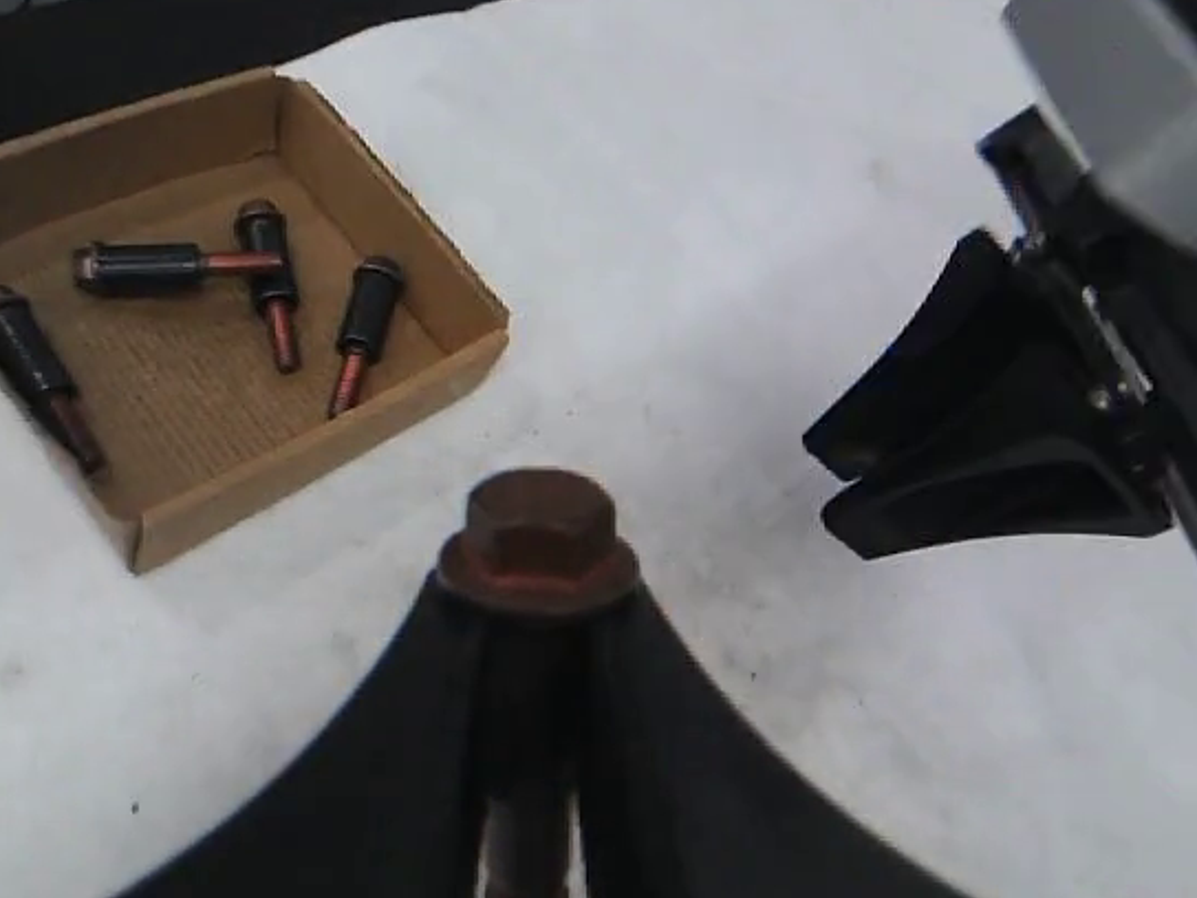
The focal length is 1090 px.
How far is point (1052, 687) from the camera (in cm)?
43.5
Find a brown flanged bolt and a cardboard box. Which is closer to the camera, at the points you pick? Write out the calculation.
Brown flanged bolt: pixel (541, 554), depth ≈ 10.6 cm
Cardboard box: pixel (208, 435), depth ≈ 39.1 cm
Comparison: 10.6 < 39.1
Closer: brown flanged bolt
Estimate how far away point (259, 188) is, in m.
0.464
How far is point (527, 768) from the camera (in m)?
0.109
